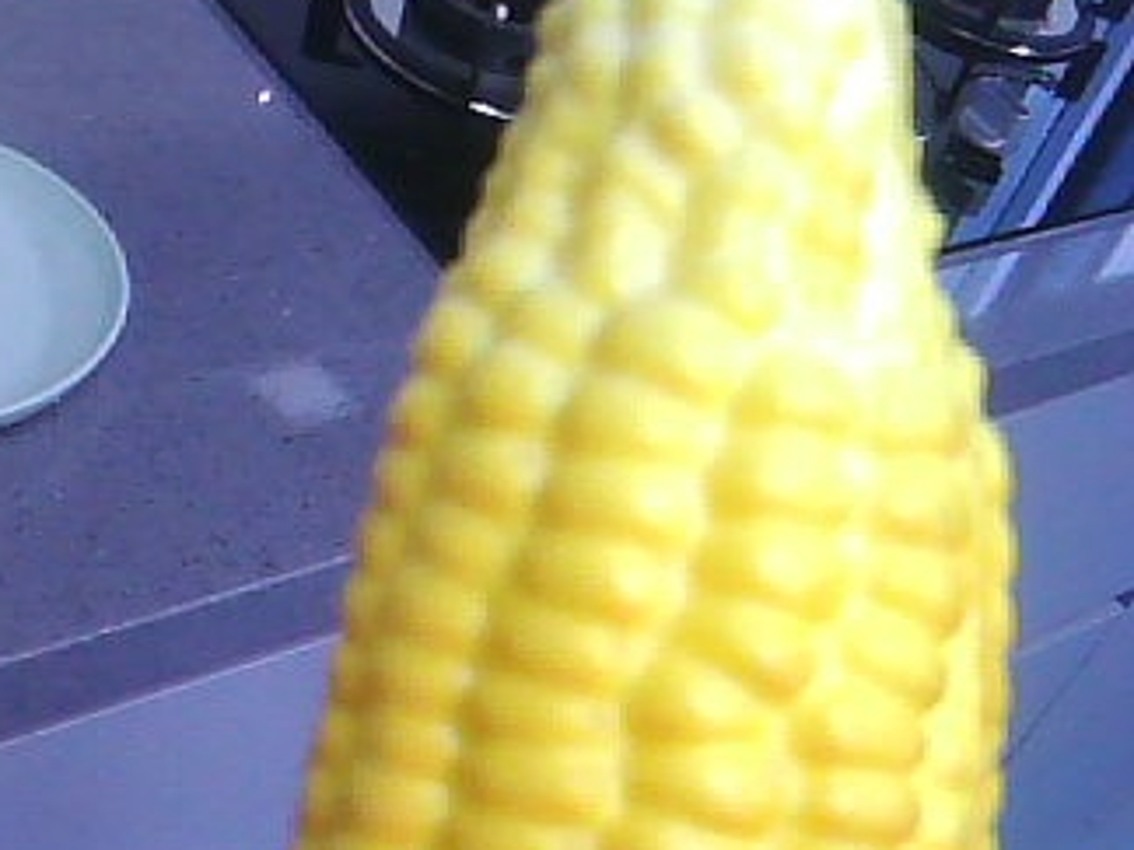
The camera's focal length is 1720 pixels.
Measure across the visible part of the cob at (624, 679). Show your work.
Actual span ≈ 3.8 cm
Opposite edges: (341, 656), (1004, 711)
Apparent span = √((1004 - 341)² + (711 - 656)²) = 665 px
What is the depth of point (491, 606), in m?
0.089
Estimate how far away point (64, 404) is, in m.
0.702
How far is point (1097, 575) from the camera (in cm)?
134.4
